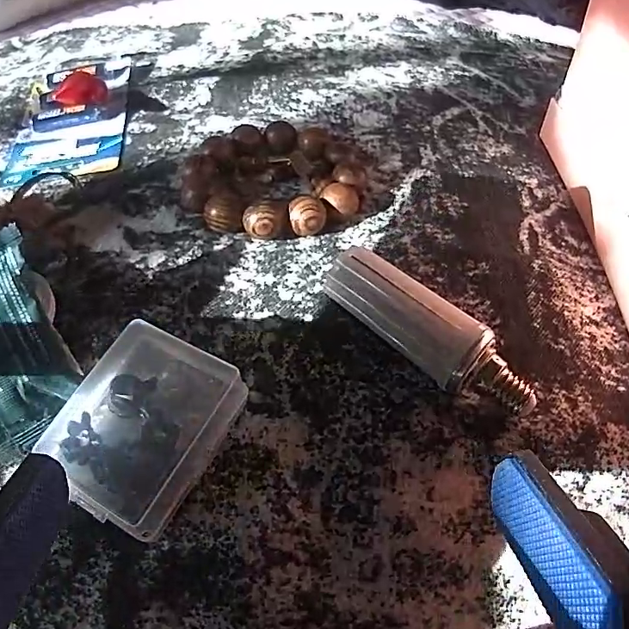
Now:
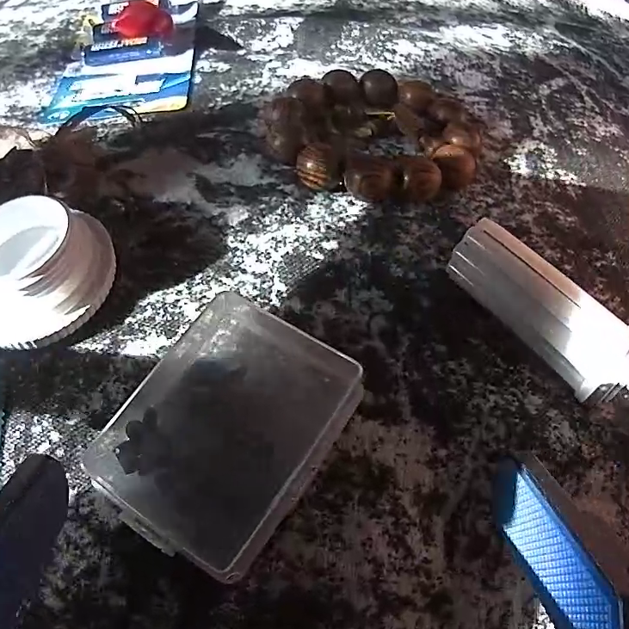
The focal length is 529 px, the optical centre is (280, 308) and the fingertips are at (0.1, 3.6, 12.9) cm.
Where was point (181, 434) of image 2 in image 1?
[109, 431]
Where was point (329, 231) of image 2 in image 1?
[230, 266]
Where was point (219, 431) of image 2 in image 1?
[137, 427]
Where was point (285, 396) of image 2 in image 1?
[182, 396]
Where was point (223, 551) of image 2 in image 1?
[142, 517]
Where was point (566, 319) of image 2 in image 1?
[424, 324]
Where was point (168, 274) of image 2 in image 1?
[102, 310]
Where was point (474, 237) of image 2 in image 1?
[344, 262]
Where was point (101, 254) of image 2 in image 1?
[46, 297]
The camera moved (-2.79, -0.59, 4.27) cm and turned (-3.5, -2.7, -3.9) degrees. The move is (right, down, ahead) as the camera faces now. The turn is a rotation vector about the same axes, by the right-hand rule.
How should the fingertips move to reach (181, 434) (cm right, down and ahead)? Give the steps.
Match in image 1: (109, 431)
Lens distortion: too large to triangulate
Depth ≈ 12.9 cm
Right of the camera ≈ -2.5 cm
Down from the camera ≈ 3.2 cm
From the fingertips = (right, down, depth) - fingertips = (-2.5, 3.2, 12.9) - (0.1, 3.6, 12.9) = (-2.6, -0.4, 0.0) cm
Between the fingers? maybe
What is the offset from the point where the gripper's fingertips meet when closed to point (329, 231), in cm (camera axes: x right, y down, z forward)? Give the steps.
Match in image 1: (230, 266)
Lens distortion: small
Without the rotation = (230, 266) rotated by (3.5, 2.7, 3.9) degrees = (259, 231)
Shift in x = 259 - 329 = -70 px
Pixels from centre = 259 - 280 = -21 px
Depth = (focal length × move right - pixels from centre × move ahead) / shift = (529 × (-2.79) - (-21) × 4.27) / (-70) = (-1475.91 - (-89.67)) / (-70) = -1386.24 / (-70) = 19.8 cm
Right of the camera = (x - centre x) × depth / focal length = (329 - 280) × 19.8 / 529 = 1.8 cm
Down from the camera = (y - centre y) × depth / focal length = (231 - 308) × 19.8 / 529 = -2.9 cm
From the fingertips = (right, down, depth) - fingertips = (1.8, -2.9, 19.8) - (0.1, 3.6, 12.9) = (1.7, -6.5, 6.9) cm
Between the fingers? no
